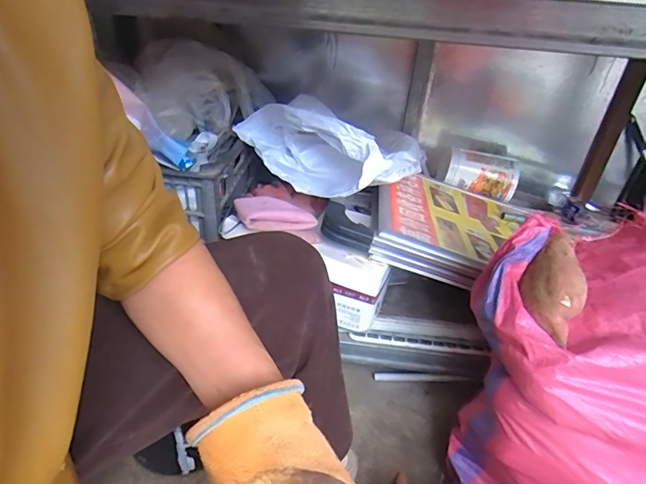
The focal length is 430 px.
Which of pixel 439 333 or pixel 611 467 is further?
pixel 439 333

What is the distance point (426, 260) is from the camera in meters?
0.749

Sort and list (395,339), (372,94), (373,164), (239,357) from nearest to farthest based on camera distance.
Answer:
1. (239,357)
2. (373,164)
3. (395,339)
4. (372,94)

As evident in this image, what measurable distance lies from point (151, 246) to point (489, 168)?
98.5 centimetres

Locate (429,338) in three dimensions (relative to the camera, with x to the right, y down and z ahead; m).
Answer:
(0.204, 0.185, 0.821)

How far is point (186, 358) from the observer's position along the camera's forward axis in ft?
1.087

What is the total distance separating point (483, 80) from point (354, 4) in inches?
38.16

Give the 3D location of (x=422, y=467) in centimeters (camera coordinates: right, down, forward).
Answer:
(18.2, 41.2, 78.5)

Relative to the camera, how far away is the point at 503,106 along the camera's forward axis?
1413 mm

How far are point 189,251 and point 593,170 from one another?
143.5cm

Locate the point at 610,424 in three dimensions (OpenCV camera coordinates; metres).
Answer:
(0.328, 0.208, 0.490)

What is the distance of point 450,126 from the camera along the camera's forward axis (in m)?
1.210

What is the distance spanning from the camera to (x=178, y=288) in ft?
1.143

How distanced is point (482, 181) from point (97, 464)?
3.370ft

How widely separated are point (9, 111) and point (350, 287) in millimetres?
601

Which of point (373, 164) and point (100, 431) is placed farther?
point (373, 164)

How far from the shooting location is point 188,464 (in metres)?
0.724

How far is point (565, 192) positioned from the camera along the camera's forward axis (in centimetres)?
121.3

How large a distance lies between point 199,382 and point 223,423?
0.189 feet

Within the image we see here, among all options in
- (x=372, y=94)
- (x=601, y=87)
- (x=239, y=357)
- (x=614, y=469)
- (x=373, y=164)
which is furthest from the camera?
(x=372, y=94)

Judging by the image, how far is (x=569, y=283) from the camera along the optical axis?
529mm

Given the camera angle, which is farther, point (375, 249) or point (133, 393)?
point (375, 249)

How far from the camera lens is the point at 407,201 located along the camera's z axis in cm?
93.8
